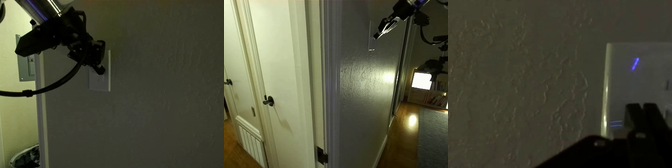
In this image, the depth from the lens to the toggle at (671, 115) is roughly 175 mm.
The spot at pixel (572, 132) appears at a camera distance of 184 mm.
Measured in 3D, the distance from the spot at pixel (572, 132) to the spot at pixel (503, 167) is 48 mm.
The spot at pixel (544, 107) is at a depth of 195 mm.
